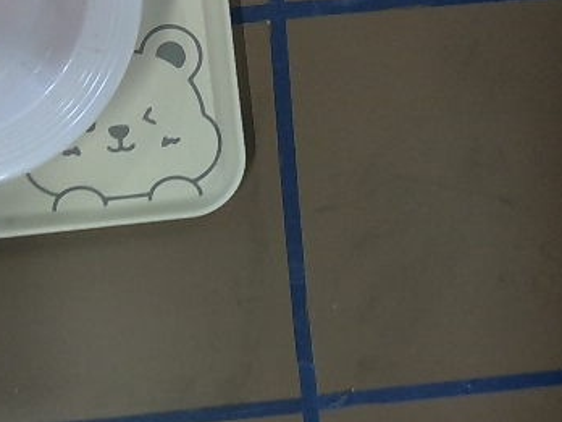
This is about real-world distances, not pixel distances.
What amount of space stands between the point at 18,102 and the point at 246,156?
136mm

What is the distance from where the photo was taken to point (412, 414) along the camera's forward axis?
474 millimetres

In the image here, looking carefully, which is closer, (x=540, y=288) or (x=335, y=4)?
(x=335, y=4)

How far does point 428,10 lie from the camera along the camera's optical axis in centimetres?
44.4

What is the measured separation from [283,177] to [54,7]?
16.5cm

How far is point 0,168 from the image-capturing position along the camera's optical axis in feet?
1.397

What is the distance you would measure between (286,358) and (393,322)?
6.9 cm

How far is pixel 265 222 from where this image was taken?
0.450 metres

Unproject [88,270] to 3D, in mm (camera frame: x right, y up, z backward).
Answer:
(-115, -36, -442)

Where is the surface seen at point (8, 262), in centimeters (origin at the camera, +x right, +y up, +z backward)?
(-16.1, -3.1, -43.6)

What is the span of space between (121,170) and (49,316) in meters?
0.098

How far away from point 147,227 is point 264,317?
0.089 metres

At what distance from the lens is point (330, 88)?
1.455ft

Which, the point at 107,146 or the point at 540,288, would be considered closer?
the point at 107,146

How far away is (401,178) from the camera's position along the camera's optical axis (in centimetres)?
45.5

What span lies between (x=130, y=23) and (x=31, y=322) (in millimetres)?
186

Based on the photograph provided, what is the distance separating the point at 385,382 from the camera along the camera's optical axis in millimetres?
470

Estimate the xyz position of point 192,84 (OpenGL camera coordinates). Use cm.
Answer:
(-5.2, 7.4, -43.3)

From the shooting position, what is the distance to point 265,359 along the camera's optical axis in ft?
1.510

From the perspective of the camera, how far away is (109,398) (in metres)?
0.453
